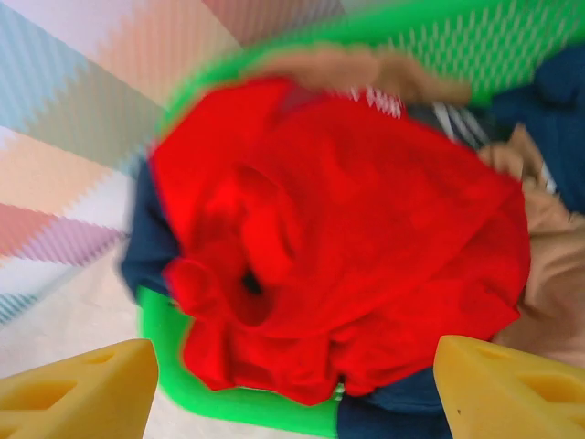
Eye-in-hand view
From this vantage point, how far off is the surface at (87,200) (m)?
0.380 m or so.
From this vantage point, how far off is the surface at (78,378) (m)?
0.070 m or so.
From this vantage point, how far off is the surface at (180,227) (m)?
0.259 m or so.
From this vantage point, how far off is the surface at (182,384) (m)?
0.252 m or so.
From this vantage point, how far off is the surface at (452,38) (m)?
0.236 m or so.
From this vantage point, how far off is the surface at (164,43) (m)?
0.268 m or so.
